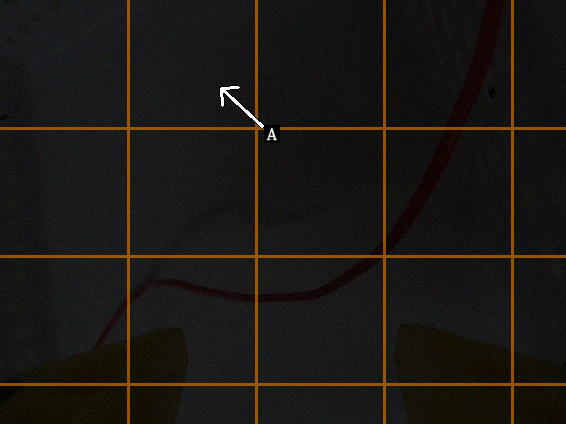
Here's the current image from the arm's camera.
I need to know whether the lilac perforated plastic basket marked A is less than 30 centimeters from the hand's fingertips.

yes

